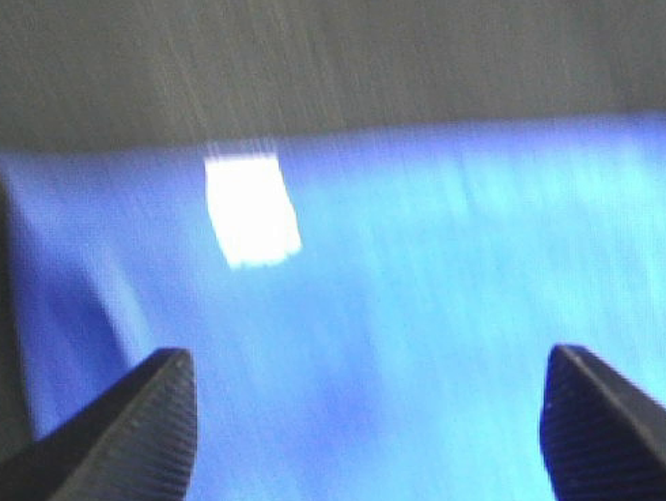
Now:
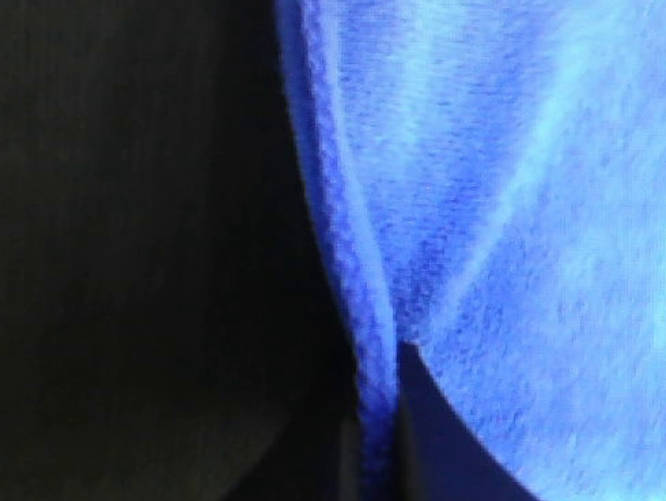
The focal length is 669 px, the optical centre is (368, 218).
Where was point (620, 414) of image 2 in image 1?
out of view
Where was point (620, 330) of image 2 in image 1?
out of view
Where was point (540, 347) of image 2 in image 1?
out of view
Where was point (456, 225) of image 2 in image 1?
out of view
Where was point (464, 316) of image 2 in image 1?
out of view
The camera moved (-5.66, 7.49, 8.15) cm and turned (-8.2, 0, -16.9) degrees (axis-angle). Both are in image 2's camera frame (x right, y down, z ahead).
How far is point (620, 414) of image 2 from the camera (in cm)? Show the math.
In image 1: out of view, so can't triangulate
Depth by eye ≈ 13.6 cm
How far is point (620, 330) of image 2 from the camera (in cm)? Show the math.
In image 1: out of view, so can't triangulate
Depth by eye ≈ 13.4 cm
